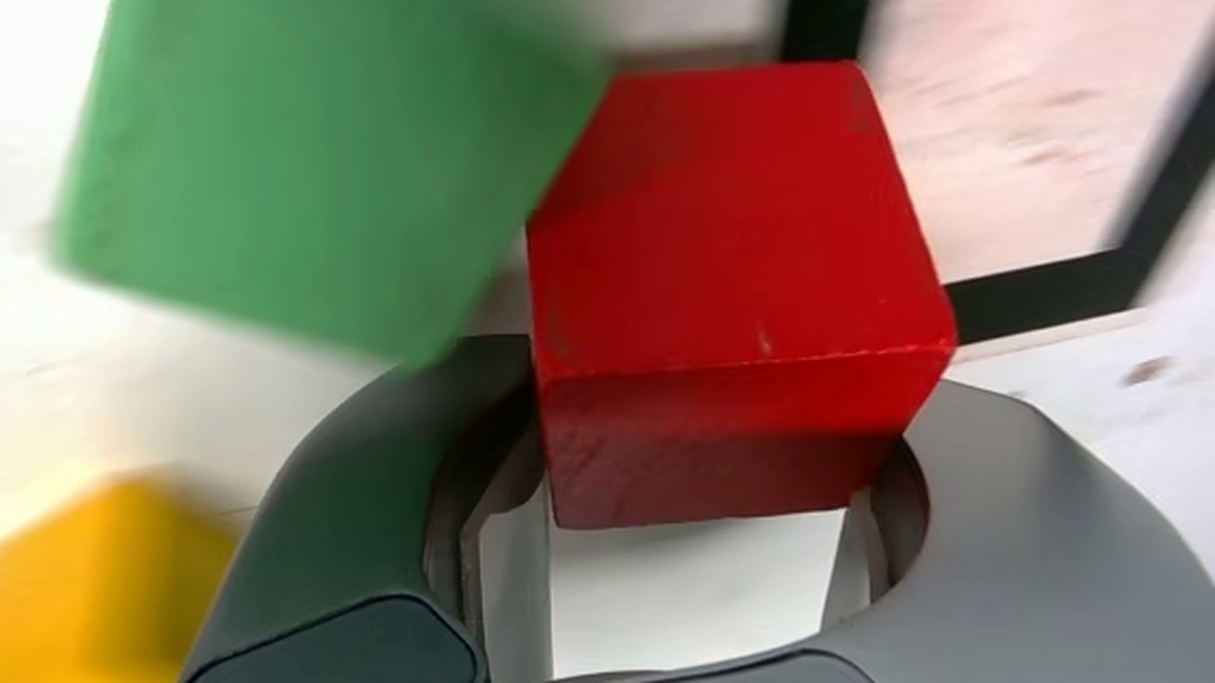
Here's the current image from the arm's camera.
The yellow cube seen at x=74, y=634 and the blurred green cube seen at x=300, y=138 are 9.4 centimeters apart.
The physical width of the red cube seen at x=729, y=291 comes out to 3.9 centimeters.
